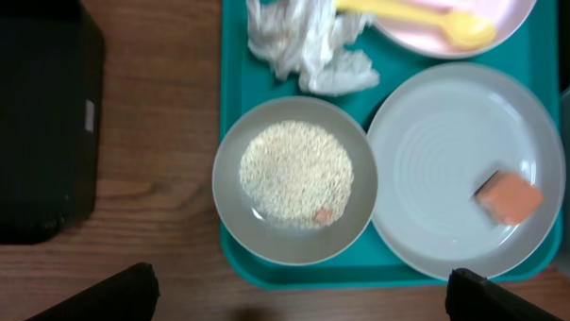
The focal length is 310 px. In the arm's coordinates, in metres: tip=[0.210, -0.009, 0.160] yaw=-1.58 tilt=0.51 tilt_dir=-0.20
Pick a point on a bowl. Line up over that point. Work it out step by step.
Bowl: pixel (288, 245)
Going straight down, the gripper lands at: (280, 219)
Offset right in the picture ≈ 0.005 m
Offset up in the picture ≈ -0.018 m
Picture right, in the arm's axes = (cos(yaw), sin(yaw)) = (cos(-1.58), sin(-1.58)) = (-0.009, -1.000)
Picture up, in the arm's axes = (-sin(yaw), cos(yaw)) = (1.000, -0.009)
Move = offset right * picture right + offset up * picture up = 0.005 * (-0.009, -1.000) + (-0.018) * (1.000, -0.009) = (-0.018, -0.005) m
Goal = tip + move = (0.210, -0.009) + (-0.018, -0.005) = (0.192, -0.014) m
Length of the move = sqrt((-0.018)^2 + (-0.005)^2) = 0.019 m
Lined up to begin with (within 0.02 m)? 0.019 < 0.02, so yes
